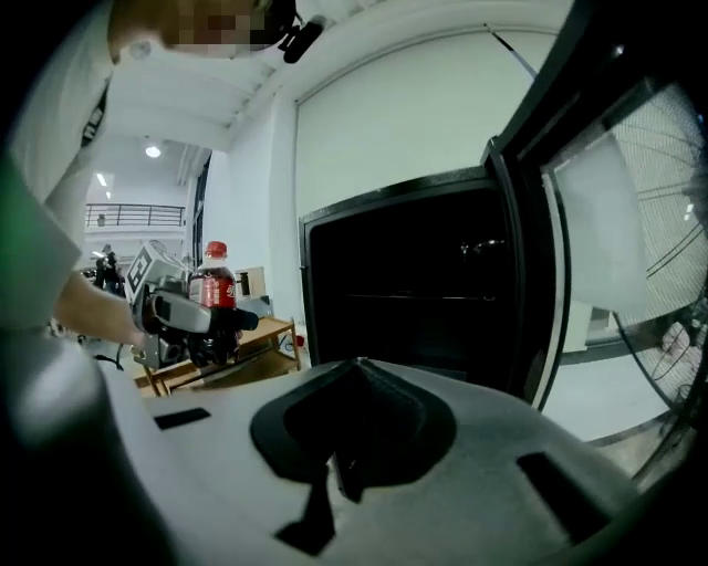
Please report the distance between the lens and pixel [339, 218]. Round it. roughly 28 cm
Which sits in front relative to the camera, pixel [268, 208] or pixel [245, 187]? pixel [268, 208]
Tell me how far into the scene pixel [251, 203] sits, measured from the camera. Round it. roughly 119 cm
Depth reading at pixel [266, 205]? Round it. roughly 106 cm
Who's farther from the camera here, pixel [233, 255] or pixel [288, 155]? pixel [233, 255]
